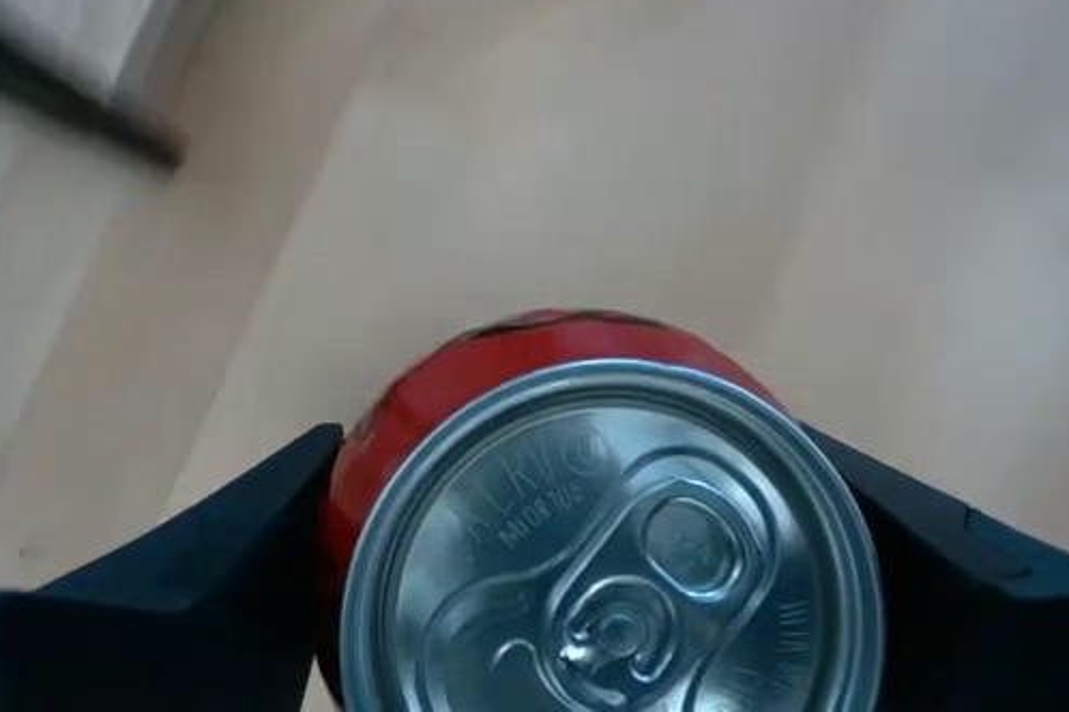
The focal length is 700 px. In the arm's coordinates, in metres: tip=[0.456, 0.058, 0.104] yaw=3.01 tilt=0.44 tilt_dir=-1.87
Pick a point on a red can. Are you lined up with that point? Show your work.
Red can: at (516, 357)
Where the gripper would land: (536, 454)
Offset right in the image ≈ -0.008 m
Offset up in the image ≈ 0.013 m
Image right, in the arm's axes = (cos(yaw), sin(yaw)) = (cos(3.01), sin(3.01)) = (-0.991, 0.131)
Image up, in the arm's axes = (-sin(yaw), cos(yaw)) = (-0.131, -0.991)
Move = offset right × image right + offset up × image up = -0.008 × (-0.991, 0.131) + 0.013 × (-0.131, -0.991) = (0.006, -0.014) m
Goal = tip + move = (0.456, 0.058) + (0.006, -0.014) = (0.462, 0.044) m
Distance to move = √(0.006² + (-0.014)²) = 0.015 m
Lined up (within 0.02 m)? 0.015 < 0.02, so yes
